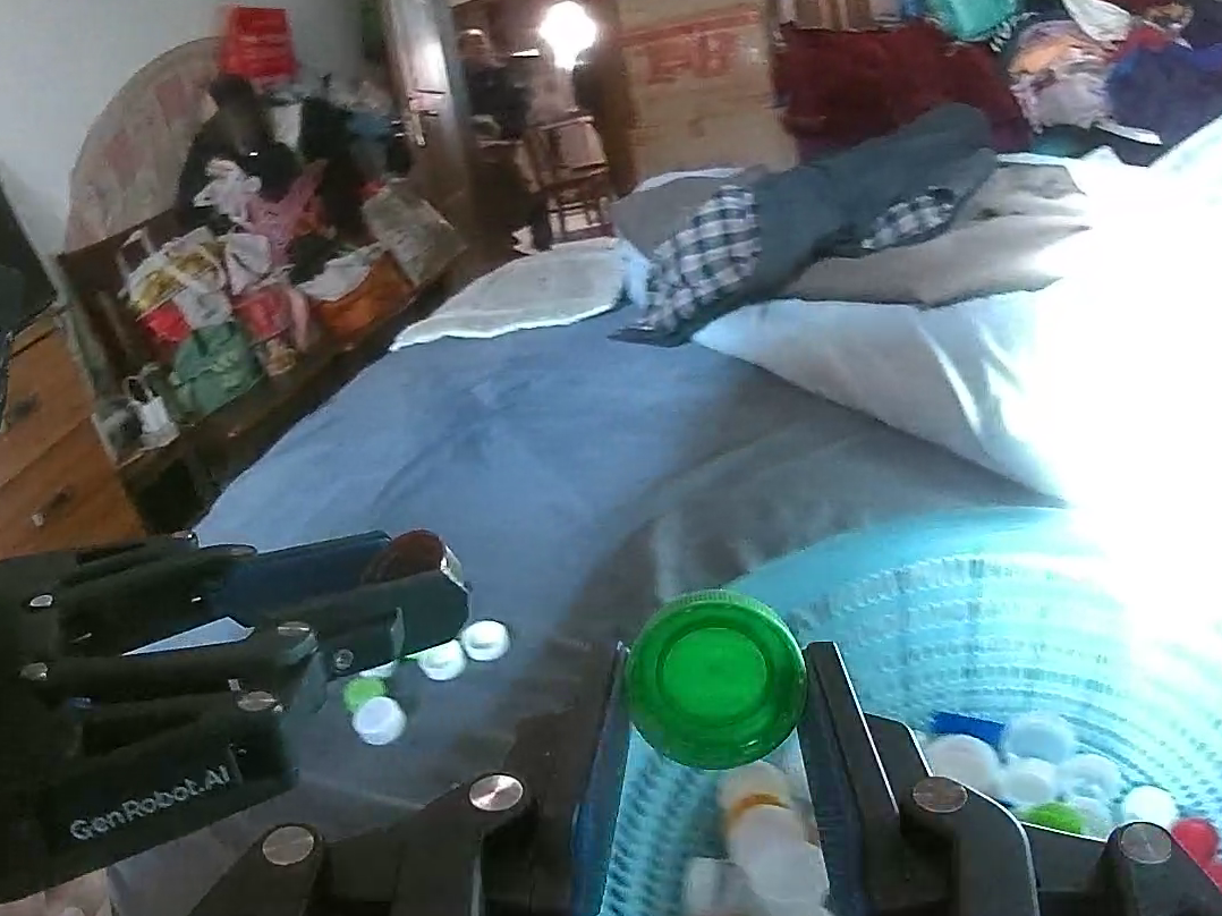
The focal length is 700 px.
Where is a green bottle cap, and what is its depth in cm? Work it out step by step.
Position in the image: (714, 680)
Edge pixels: (706, 590), (724, 770)
Size in the image = √((724 - 706)² + (770 - 590)²) = 181 px
Physical size ≈ 3.0 cm
Depth = focal length · physical size / size in the image = 700 · 3.0 / 181 = 11.6 cm
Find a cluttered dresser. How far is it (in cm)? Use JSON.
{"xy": [242, 311], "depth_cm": 140.3}
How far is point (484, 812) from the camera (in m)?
0.073
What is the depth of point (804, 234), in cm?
85.5
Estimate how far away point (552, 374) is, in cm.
88.8
